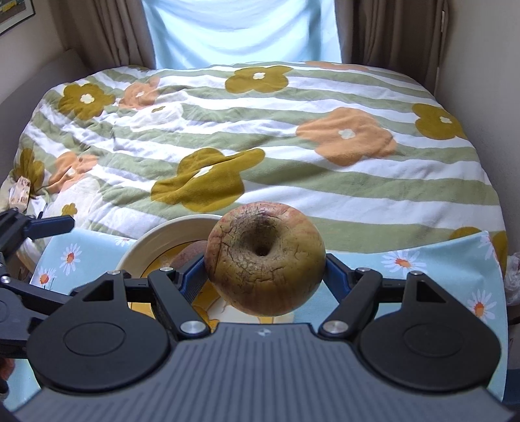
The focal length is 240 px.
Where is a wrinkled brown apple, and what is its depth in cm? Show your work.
Pixel: (264, 257)
Endpoints: (207, 245), (323, 271)
Size in pixels = √((323 − 207)² + (271 − 245)²) = 119 px
Actual size ≈ 6.0 cm
Distance = focal length × actual size ÷ size in pixels = 240 × 6.0 ÷ 119 = 12.1 cm
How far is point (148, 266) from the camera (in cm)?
26.2
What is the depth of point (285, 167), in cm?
57.5
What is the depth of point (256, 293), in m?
0.11
